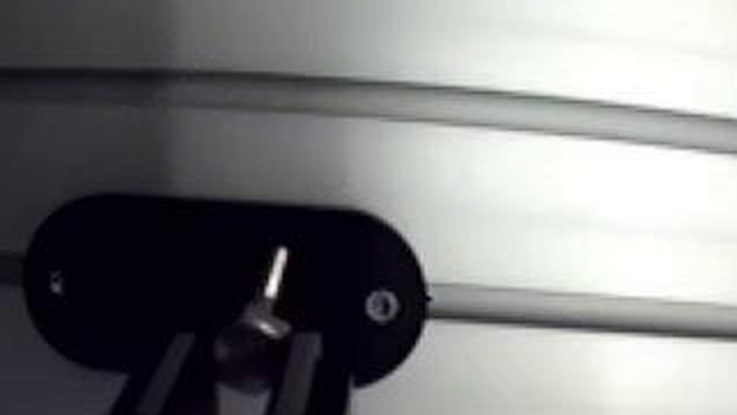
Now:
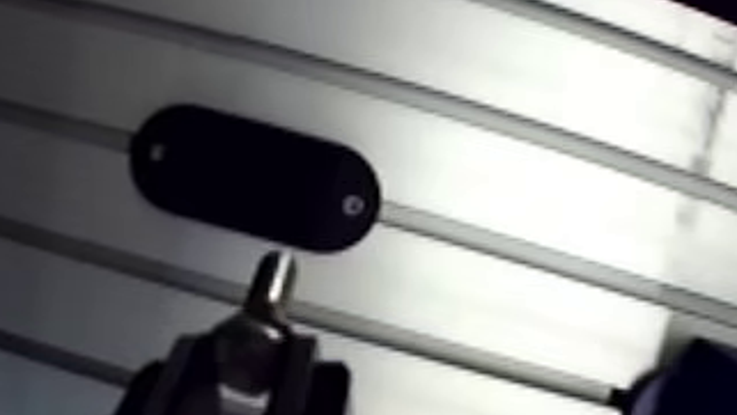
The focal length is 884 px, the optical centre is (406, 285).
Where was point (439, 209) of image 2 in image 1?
[519, 278]
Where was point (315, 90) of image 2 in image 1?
[289, 130]
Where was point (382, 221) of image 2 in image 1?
[435, 315]
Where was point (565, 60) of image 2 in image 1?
[670, 3]
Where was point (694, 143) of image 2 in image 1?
out of view
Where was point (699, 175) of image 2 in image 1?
out of view
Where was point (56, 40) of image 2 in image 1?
out of view
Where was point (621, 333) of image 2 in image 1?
out of view
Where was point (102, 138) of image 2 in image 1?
out of view
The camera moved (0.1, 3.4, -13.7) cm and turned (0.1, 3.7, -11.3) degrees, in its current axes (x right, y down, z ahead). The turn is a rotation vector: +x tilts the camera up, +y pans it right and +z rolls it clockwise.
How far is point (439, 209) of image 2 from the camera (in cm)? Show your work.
Same point in image 1: (519, 278)
Lens distortion: small
Without the rotation = (519, 278) rotated by (-0.1, -3.7, 11.3) degrees = (461, 296)
Disparity in y = 296 - 209 = 87 px
Pixels from centre = 296 - 285 = 11 px
Depth = (focal length · move down - pixels from centre · move ahead) / disparity = (884 · 3.4 - 11 · (-13.7)) / 87 = (3005.6 - (-150.7)) / 87 = 3156.3 / 87 = 36.3 cm
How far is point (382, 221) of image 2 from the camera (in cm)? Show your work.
Same point in image 1: (435, 315)
Lens distortion: small
Without the rotation = (435, 315) rotated by (-0.1, -3.7, 11.3) degrees = (372, 316)
Disparity in y = 316 - 221 = 95 px
Pixels from centre = 316 - 285 = 31 px
Depth = (focal length · move down - pixels from centre · move ahead) / disparity = (884 · 3.4 - 31 · (-13.7)) / 95 = (3005.6 - (-424.7)) / 95 = 3430.3 / 95 = 36.1 cm
